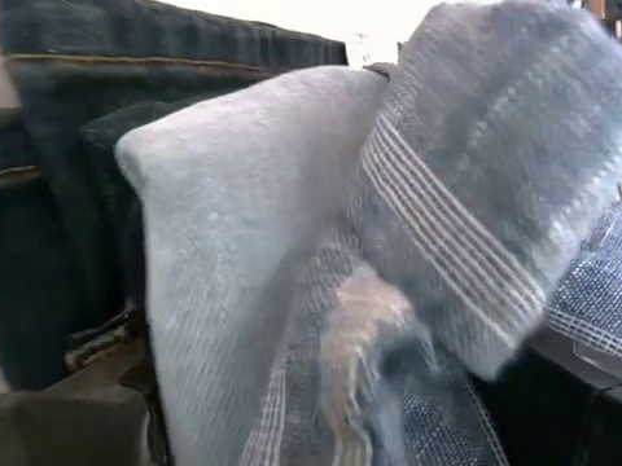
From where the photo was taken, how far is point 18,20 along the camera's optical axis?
94mm

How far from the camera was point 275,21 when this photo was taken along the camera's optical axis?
0.159m

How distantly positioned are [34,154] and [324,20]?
13.3 centimetres

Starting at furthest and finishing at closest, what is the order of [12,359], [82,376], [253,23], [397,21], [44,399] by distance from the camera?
[397,21], [253,23], [12,359], [82,376], [44,399]

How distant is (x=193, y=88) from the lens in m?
0.129

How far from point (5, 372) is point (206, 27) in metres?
0.110

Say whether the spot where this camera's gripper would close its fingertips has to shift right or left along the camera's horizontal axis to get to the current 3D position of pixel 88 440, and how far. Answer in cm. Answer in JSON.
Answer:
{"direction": "left", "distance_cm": 3.3}

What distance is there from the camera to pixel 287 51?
15.8cm

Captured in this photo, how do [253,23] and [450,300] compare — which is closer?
[450,300]

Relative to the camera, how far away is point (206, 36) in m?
0.131

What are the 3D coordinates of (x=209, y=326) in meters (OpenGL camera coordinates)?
(-0.018, -0.017, -0.075)

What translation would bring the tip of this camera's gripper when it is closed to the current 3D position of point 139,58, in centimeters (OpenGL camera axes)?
(-5.6, 6.8, -0.5)

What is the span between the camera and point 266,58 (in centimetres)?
15.1

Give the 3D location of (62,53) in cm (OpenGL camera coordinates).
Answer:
(-6.0, 4.4, -10.0)

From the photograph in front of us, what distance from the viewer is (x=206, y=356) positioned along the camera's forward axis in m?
0.074

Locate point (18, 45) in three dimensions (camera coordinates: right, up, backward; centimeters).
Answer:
(-6.7, 4.3, -9.4)

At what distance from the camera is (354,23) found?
0.199 metres

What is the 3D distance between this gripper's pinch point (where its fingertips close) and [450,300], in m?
0.043

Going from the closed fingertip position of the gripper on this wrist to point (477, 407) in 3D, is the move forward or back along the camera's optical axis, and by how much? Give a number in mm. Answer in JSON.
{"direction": "back", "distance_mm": 37}

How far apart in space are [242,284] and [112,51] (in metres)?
0.076

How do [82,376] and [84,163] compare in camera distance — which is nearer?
[82,376]

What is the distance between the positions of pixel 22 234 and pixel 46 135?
0.024 m

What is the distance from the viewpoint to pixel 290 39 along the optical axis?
0.522 ft

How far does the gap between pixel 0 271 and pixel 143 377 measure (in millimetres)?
56

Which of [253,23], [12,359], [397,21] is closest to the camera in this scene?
[12,359]

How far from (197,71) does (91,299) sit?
7.5 cm

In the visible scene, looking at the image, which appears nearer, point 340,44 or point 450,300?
point 450,300
